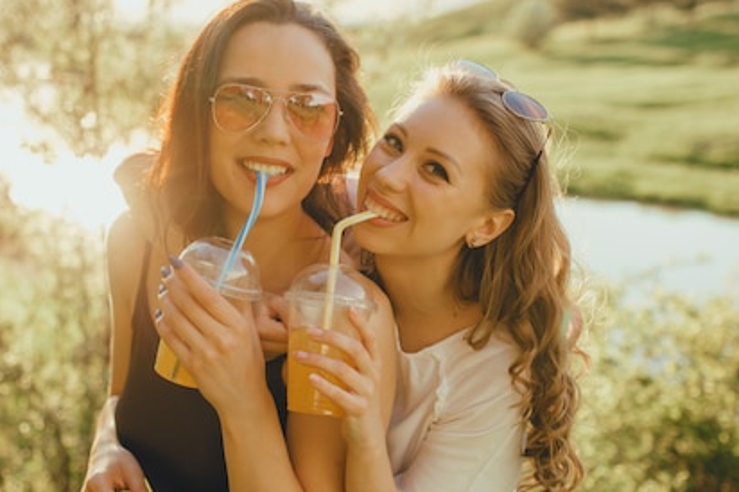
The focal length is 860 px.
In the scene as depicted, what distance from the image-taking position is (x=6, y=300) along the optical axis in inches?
175

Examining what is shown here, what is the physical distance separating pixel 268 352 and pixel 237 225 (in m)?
0.51

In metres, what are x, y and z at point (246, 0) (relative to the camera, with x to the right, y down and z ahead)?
(-0.27, -0.54, 1.90)

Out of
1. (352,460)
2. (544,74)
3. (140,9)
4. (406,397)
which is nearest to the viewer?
(352,460)

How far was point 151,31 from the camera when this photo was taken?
3578 millimetres

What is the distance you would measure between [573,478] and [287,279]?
0.85 m

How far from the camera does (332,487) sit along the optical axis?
156 cm

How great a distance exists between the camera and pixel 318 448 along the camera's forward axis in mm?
1546

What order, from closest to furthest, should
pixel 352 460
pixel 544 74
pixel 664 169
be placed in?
pixel 352 460 < pixel 664 169 < pixel 544 74

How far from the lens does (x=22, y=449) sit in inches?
141

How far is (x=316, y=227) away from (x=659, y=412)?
2367 mm

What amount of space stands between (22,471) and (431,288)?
238cm

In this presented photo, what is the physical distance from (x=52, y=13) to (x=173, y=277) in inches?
90.7

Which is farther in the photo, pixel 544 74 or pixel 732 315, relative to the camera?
pixel 544 74

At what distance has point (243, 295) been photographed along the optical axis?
63.0 inches

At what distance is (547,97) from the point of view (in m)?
31.6

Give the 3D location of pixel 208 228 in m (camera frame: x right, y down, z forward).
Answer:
(-0.39, -0.04, 2.08)

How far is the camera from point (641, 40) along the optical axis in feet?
149

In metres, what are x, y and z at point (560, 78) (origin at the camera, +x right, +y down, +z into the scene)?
(8.13, -7.14, 37.43)

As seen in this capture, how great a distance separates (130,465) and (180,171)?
708 millimetres

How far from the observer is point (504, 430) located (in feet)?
5.93

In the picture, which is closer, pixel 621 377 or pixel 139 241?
pixel 139 241

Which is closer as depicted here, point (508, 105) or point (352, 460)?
point (352, 460)
